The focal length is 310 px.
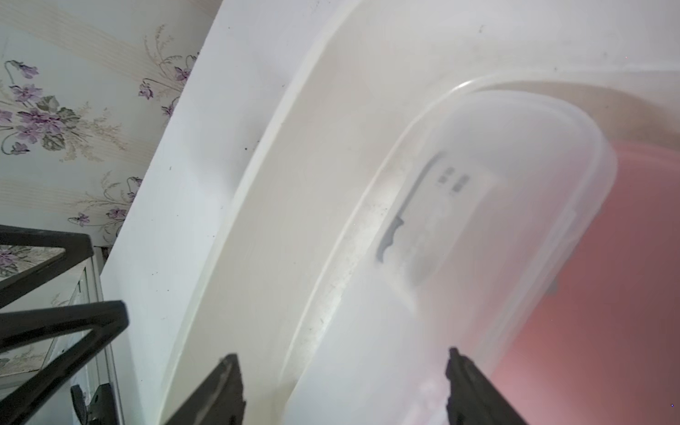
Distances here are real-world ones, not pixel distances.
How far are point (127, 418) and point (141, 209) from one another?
0.22 m

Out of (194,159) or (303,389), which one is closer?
(303,389)

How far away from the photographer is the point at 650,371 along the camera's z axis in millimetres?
107

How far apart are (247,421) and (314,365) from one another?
7.6 centimetres

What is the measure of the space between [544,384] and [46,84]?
0.55 metres

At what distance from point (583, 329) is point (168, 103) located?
1.714 ft

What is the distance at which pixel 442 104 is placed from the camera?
0.541ft

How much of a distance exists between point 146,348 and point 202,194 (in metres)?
0.17

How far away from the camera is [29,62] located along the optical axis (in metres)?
0.35

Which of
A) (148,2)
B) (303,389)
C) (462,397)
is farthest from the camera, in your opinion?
(148,2)

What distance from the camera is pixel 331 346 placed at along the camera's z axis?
0.627 ft

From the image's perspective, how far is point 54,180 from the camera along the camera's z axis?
432mm

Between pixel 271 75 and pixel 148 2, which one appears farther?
pixel 148 2

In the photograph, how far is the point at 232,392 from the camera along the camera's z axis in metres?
0.09

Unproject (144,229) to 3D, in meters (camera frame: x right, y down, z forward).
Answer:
(-0.243, 0.019, 0.381)

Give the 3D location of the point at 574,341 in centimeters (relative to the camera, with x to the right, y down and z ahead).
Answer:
(8.8, 4.5, 11.9)

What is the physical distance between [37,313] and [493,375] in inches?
7.88

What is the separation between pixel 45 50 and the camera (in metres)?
0.35

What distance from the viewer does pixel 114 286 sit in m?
0.42

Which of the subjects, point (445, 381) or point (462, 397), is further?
point (445, 381)

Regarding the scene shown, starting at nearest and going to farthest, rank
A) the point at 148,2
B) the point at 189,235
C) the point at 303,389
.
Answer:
the point at 303,389 < the point at 189,235 < the point at 148,2

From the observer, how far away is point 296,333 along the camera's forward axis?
0.21 meters

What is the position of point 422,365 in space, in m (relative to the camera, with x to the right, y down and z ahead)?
(0.040, 0.068, 0.151)
